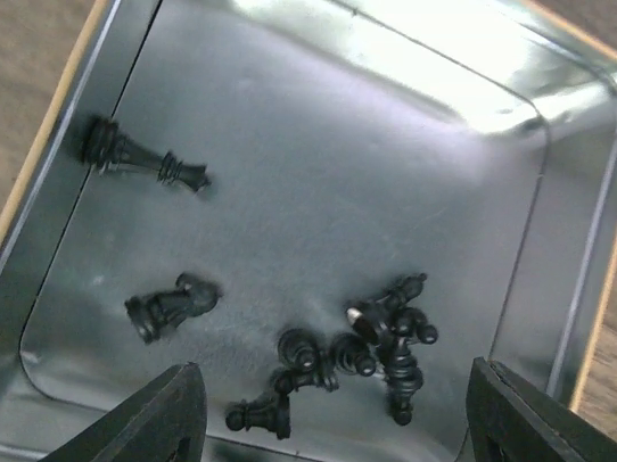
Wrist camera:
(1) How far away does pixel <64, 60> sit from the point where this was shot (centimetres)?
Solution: Around 16.7 centimetres
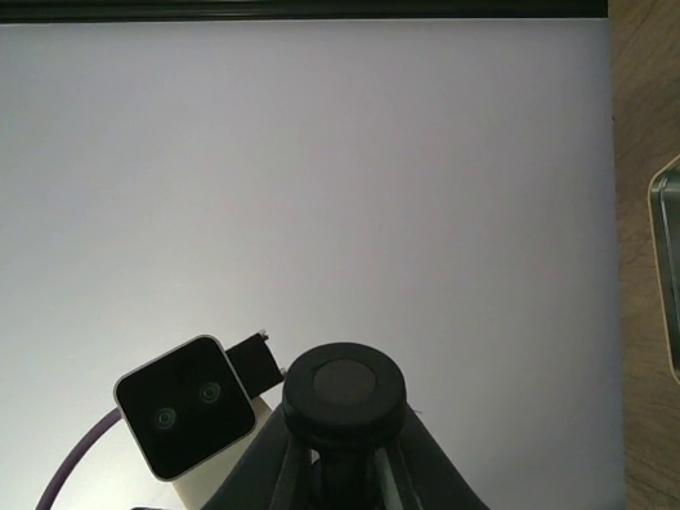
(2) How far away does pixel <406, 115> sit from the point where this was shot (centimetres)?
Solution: Around 73.3 centimetres
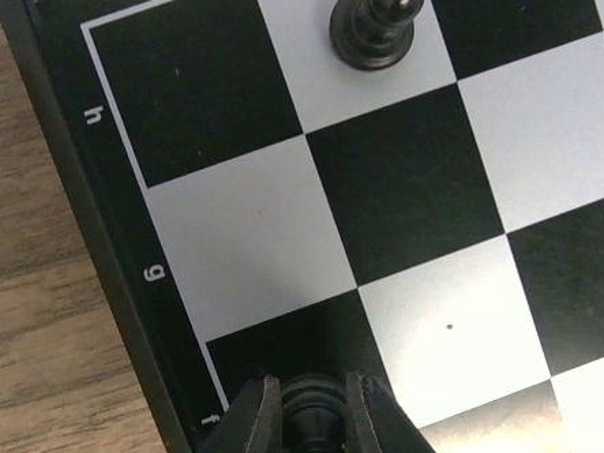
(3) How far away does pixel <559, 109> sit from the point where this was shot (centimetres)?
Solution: Around 10.4 centimetres
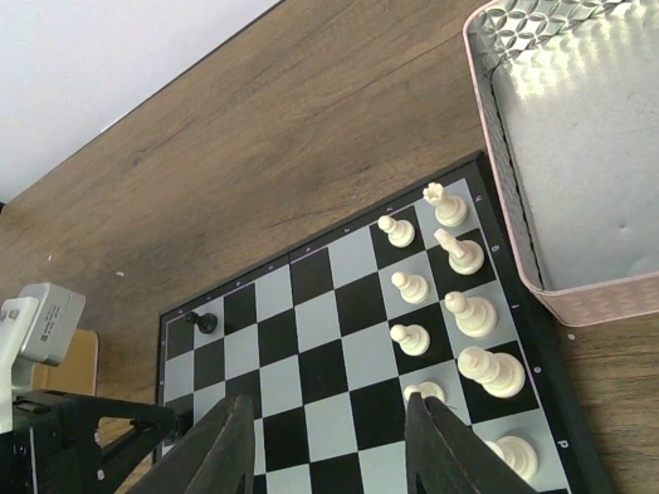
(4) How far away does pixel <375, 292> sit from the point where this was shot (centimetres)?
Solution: Around 28.4 centimetres
